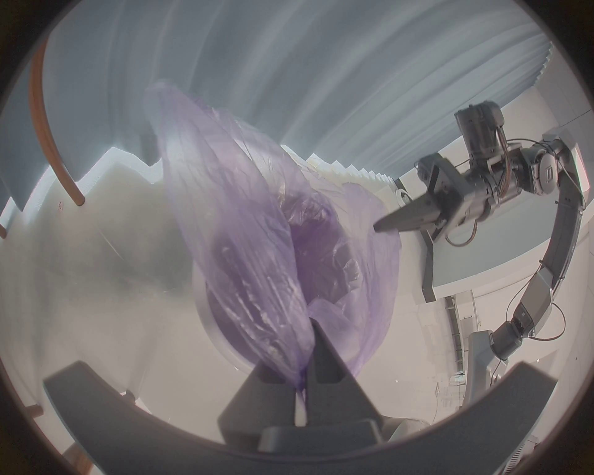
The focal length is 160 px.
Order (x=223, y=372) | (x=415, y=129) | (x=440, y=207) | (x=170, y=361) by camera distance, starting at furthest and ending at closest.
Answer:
(x=415, y=129)
(x=223, y=372)
(x=170, y=361)
(x=440, y=207)

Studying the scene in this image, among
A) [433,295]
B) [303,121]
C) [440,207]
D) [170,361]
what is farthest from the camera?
[433,295]

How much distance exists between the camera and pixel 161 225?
0.29 m

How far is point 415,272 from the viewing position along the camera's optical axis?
1.14 metres

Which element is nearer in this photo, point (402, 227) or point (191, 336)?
point (402, 227)

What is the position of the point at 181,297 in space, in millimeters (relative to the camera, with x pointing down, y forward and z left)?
(121, 270, 235)

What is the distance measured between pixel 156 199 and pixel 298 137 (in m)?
0.54

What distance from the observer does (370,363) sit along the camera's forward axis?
0.49 meters

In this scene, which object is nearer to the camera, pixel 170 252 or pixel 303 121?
pixel 170 252

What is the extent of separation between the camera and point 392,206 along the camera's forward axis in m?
1.32

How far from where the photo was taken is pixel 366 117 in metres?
0.56

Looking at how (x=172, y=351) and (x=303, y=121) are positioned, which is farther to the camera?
(x=303, y=121)

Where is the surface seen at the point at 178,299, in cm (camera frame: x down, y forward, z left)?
(12.3, 26.6, 23.9)

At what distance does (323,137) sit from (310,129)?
0.06m

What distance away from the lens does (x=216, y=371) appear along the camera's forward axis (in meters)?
0.24

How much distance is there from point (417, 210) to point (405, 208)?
14 millimetres

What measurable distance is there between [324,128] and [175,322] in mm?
736

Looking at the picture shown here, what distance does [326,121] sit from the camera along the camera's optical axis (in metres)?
0.51

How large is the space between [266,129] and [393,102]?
1.829 feet

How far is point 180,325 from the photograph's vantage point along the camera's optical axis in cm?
24.7

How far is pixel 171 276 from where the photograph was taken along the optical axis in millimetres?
274

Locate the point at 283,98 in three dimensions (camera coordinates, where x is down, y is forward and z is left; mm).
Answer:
(-393, 360, 37)

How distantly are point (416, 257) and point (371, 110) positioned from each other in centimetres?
133.2
